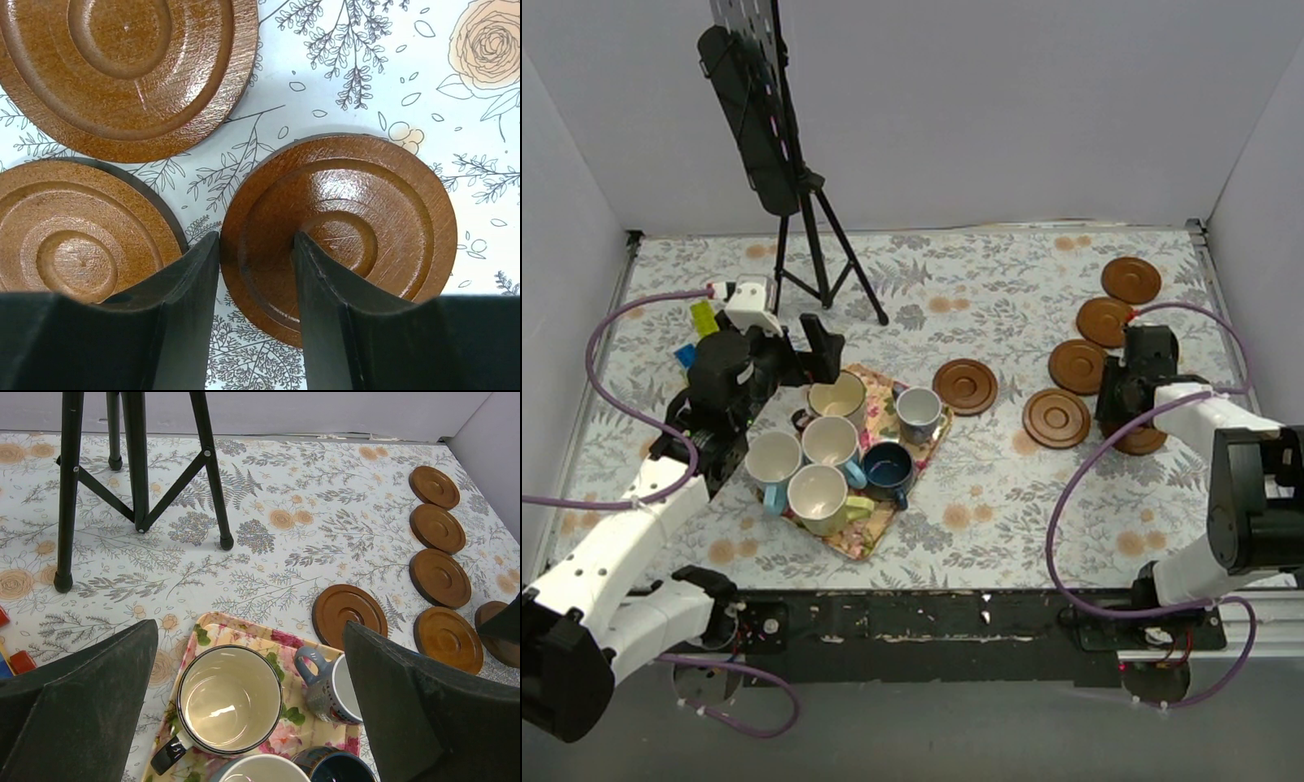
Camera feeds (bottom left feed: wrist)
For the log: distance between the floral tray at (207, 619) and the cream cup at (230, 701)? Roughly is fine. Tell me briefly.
Around 10 cm, point to point.
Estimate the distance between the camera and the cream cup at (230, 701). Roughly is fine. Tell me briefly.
Estimated at 34 cm.
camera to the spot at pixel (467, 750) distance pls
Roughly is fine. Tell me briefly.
It's about 6 cm away.
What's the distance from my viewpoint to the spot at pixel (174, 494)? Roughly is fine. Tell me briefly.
It's 35 cm away.
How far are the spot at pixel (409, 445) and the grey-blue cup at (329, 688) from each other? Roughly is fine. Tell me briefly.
Looks like 64 cm.
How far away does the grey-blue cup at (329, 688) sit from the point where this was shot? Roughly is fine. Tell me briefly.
It's about 30 cm away.
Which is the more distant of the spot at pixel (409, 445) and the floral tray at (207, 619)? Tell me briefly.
Farther: the spot at pixel (409, 445)
